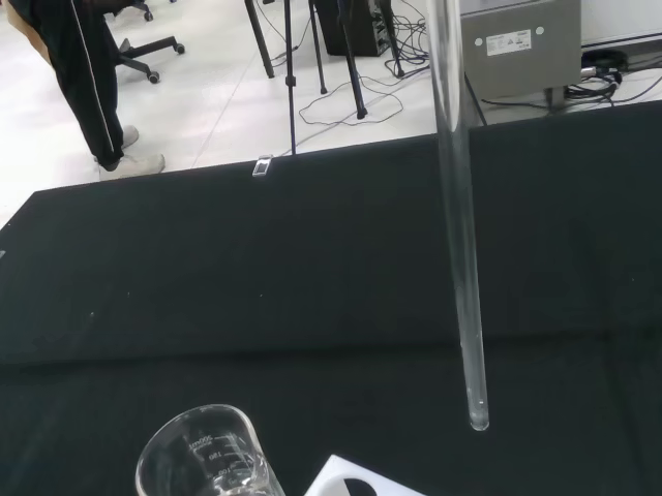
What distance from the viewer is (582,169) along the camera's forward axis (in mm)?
640

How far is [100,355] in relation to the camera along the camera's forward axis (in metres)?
0.585

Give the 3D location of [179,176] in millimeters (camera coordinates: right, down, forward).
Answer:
(-205, -97, 839)

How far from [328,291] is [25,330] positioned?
0.316 meters

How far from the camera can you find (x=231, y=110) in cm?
288.5

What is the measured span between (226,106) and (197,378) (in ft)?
8.358

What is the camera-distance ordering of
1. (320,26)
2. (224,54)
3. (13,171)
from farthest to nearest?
(224,54)
(320,26)
(13,171)

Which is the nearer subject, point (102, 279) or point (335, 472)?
point (335, 472)

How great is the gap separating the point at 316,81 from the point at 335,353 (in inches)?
101.47

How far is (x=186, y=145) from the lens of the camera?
270.6cm

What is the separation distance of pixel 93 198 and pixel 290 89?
1.178 m

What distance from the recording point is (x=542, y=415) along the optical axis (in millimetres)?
428

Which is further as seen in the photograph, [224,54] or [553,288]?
[224,54]

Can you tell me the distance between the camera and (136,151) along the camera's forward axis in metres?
2.767

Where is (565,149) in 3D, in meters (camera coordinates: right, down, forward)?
(0.246, -0.107, 0.678)

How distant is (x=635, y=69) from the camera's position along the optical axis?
239.4cm

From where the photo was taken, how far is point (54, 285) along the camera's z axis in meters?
0.698
